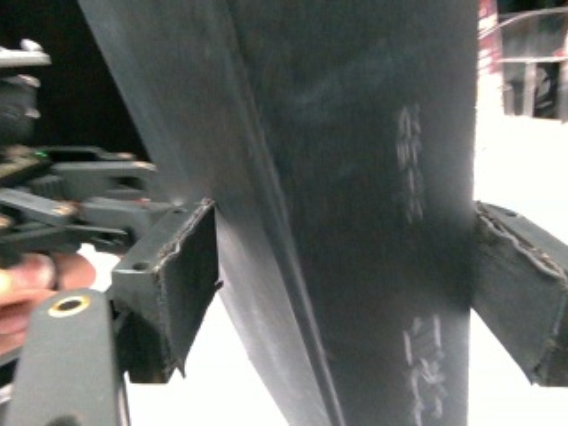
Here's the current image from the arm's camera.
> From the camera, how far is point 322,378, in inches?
3.2 in
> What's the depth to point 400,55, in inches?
2.4 in
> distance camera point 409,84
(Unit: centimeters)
6.2 cm
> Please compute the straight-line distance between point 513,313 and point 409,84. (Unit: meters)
0.050 m
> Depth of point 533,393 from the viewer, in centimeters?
18.2 cm
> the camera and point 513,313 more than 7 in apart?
nope
